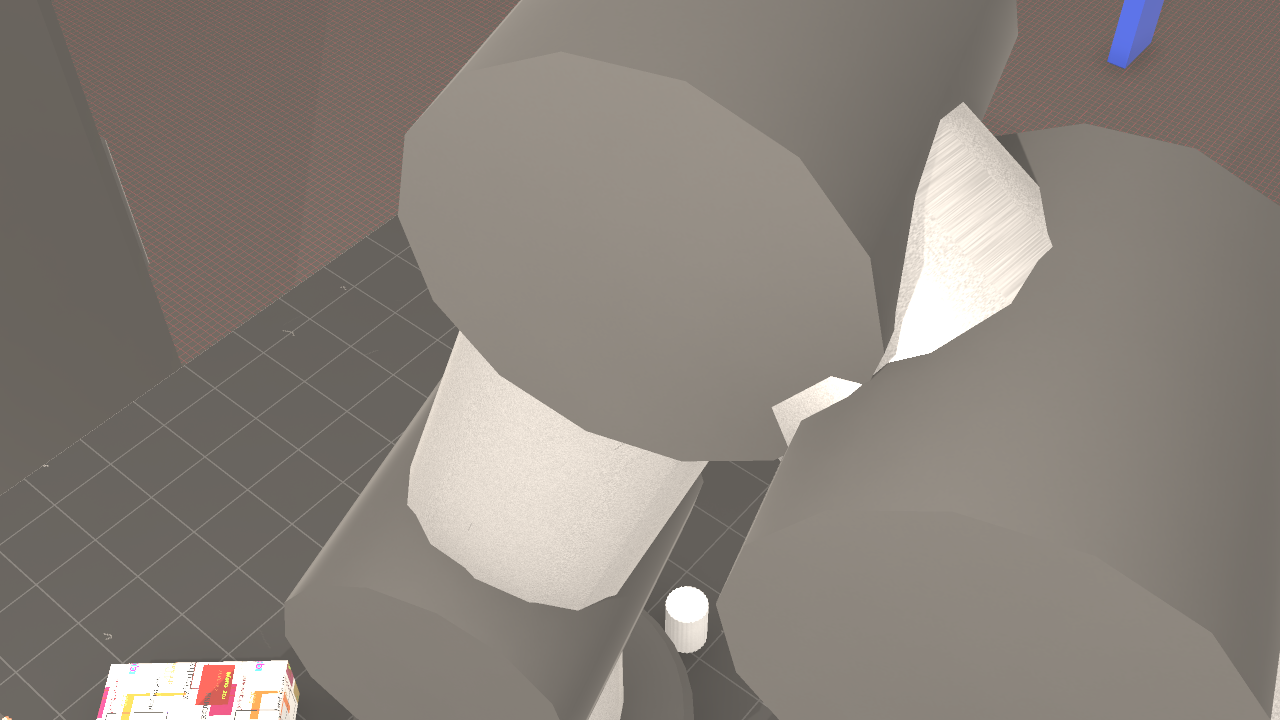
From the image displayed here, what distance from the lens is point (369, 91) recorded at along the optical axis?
2273 millimetres

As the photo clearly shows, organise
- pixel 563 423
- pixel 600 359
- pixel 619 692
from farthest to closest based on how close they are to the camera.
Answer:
pixel 619 692, pixel 563 423, pixel 600 359

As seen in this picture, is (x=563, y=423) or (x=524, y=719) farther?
(x=524, y=719)

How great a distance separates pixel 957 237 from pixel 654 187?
59 mm

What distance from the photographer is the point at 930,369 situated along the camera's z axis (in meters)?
0.258

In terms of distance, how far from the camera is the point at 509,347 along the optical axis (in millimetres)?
303

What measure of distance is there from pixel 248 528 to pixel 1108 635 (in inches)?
19.44

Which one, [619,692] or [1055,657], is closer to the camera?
[1055,657]

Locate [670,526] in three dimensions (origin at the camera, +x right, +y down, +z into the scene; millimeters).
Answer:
(10, 56, 475)

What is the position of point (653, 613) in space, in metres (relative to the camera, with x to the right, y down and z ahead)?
(0.006, 0.112, 0.621)

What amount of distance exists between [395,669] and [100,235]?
0.907m

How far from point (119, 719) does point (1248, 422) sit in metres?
0.456

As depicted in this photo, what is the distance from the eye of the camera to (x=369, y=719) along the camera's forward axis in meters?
0.477

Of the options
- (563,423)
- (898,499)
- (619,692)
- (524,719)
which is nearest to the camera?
(898,499)

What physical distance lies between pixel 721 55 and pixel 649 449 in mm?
99

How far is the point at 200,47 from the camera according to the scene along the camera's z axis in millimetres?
2358

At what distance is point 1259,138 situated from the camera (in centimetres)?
217.8

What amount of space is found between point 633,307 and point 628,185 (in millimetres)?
31

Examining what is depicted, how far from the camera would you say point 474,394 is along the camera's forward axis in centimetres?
36.5

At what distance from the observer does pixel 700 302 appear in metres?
0.269

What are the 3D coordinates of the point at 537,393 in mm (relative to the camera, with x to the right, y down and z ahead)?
(-23, 7, 310)

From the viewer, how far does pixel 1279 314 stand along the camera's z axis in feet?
0.909
